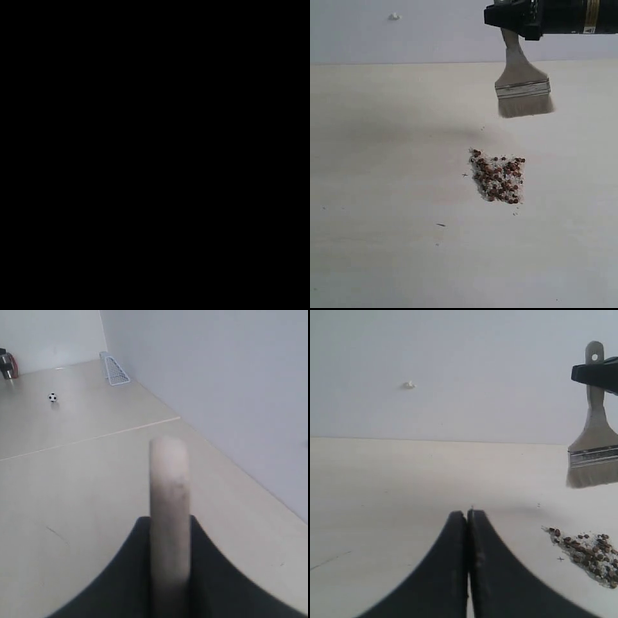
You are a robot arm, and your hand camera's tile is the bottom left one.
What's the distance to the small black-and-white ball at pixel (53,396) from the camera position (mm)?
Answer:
Estimated at 1271 millimeters.
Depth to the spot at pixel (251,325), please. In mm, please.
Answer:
Close to 454 millimeters.
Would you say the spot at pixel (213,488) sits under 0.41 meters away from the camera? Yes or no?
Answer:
no
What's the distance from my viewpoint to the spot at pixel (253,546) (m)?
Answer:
I'd estimate 0.426 meters.
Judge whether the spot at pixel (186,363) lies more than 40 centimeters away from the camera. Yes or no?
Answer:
yes
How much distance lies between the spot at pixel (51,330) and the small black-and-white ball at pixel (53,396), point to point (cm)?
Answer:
That's roughly 95.1 centimeters.
